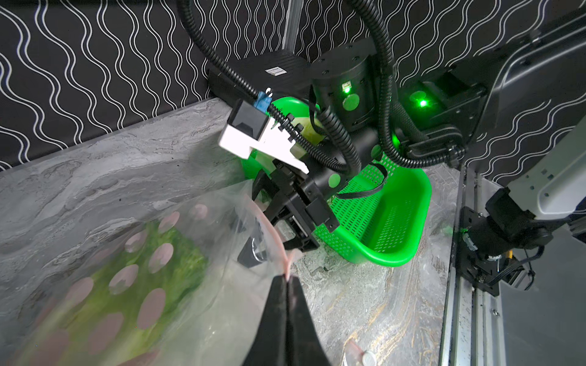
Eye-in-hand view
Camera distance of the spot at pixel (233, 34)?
Looks like 24.7 inches.
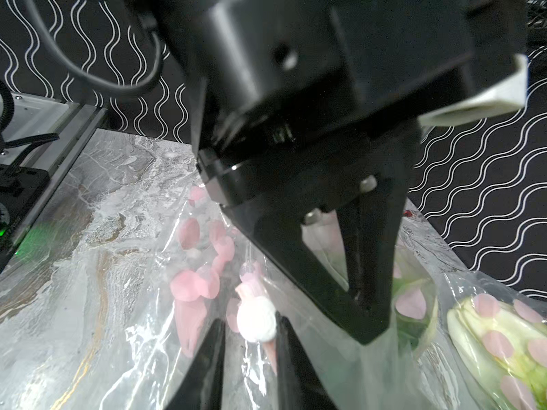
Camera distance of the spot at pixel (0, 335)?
Looks like 6.9 inches.
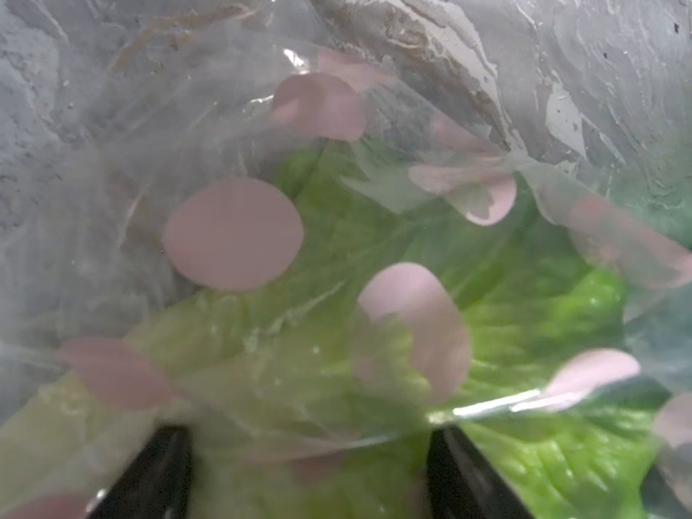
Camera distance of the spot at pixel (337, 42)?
Looks like 5.9 inches.
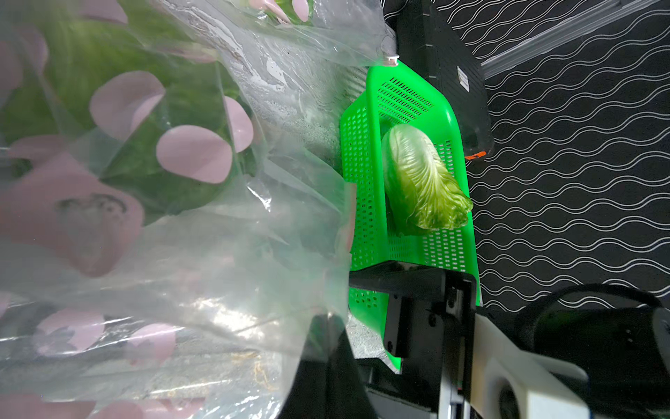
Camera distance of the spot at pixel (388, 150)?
Looks like 15.3 inches.
